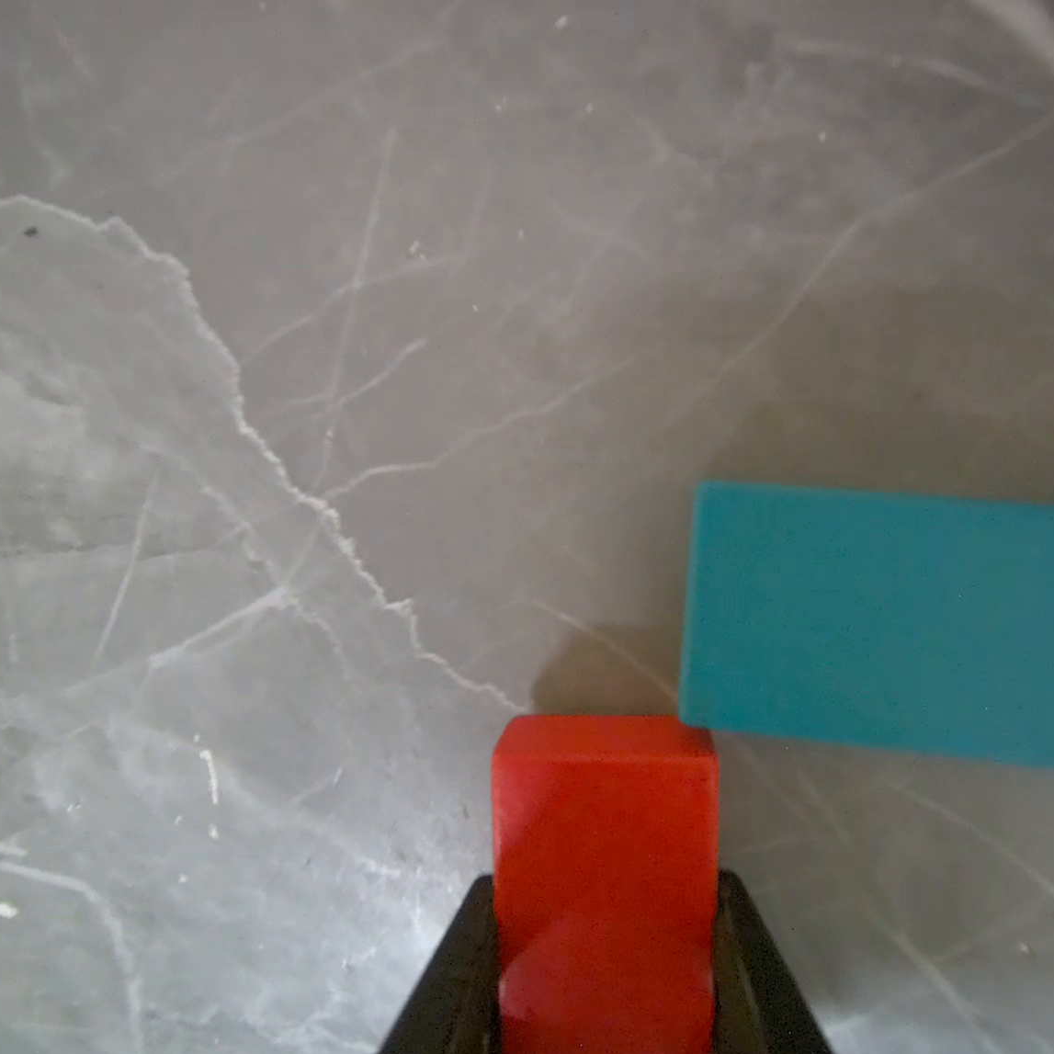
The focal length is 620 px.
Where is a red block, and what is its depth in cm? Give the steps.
Pixel: (603, 787)
Edges: (495, 909), (715, 909)
Apparent size = 715 - 495 = 220 px
True size ≈ 2.7 cm
Distance from the camera = focal length × true size / apparent size = 620 × 2.7 / 220 = 7.6 cm
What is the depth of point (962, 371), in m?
0.081
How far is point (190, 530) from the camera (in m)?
0.098
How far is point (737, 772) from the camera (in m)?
0.091
